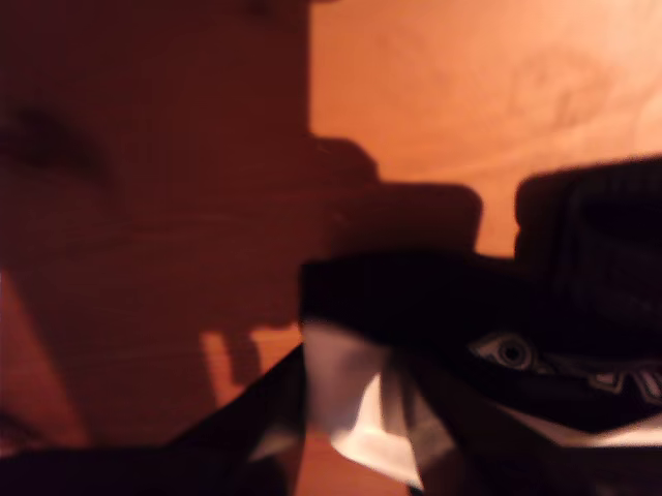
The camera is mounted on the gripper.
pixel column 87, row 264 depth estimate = 0.17 m
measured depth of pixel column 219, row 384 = 0.19 m
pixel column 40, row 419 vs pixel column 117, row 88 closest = pixel column 117, row 88
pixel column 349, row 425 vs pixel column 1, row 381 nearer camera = pixel column 349, row 425
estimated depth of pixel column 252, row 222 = 0.14 m
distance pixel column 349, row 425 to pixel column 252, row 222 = 0.07 m
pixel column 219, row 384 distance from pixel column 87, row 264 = 0.07 m
